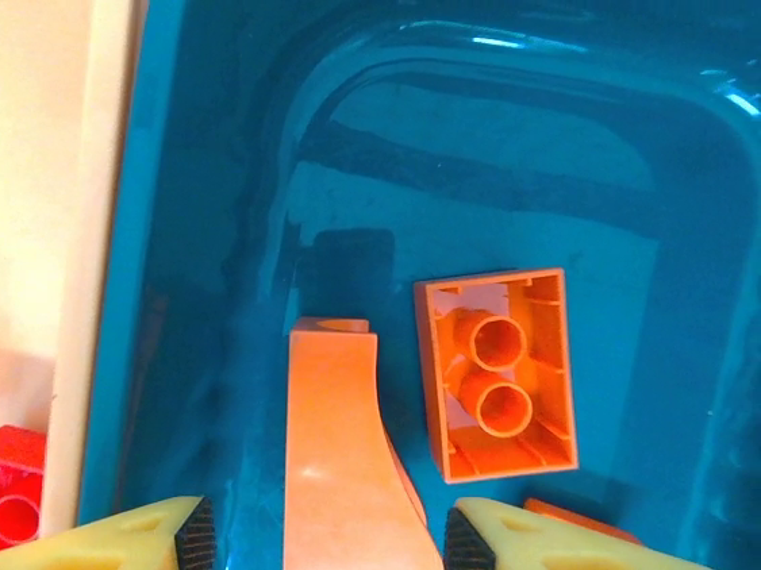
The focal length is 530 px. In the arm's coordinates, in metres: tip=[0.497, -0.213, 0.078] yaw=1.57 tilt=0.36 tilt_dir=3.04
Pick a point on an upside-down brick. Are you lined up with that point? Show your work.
Upside-down brick: pixel (500, 377)
Spot straight below the gripper: (325, 475)
Error right in the picture ≈ 0.045 m
Error up in the picture ≈ 0.017 m
Picture right, in the arm's axes = (cos(yaw), sin(yaw)) = (cos(1.57), sin(1.57)) = (0.001, 1.000)
Picture up, in the arm's axes = (-sin(yaw), cos(yaw)) = (-1.000, 0.001)
Move = error right × picture right + error up × picture up = 0.045 × (0.001, 1.000) + 0.017 × (-1.000, 0.001) = (-0.017, 0.045) m
New position = tip + move = (0.497, -0.213) + (-0.017, 0.045) = (0.480, -0.168) m
Length of the move = √((-0.017)² + 0.045²) = 0.048 m
Lined up (within 0.02 m)? 0.048 ≥ 0.02, so no
